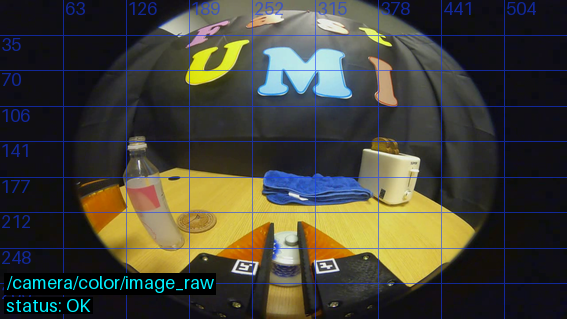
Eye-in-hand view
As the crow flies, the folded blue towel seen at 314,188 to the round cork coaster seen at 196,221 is three hundred thirty-one millimetres.
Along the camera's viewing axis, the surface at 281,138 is five hundred fifty-two millimetres out.
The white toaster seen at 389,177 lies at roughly three hundred twenty-three millimetres from the camera.
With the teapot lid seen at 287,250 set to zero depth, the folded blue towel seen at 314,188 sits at three hundred five millimetres.
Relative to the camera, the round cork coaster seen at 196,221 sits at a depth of two hundred twenty-seven millimetres.
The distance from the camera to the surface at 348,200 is three hundred sixty-seven millimetres.
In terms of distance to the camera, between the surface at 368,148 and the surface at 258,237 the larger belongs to the surface at 368,148.
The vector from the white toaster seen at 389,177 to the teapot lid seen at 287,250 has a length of three hundred seventy millimetres.
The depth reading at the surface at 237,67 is four hundred ninety-three millimetres.
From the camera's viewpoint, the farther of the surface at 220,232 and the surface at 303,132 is the surface at 303,132.
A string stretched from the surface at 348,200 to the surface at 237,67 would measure seven hundred sixty-three millimetres.
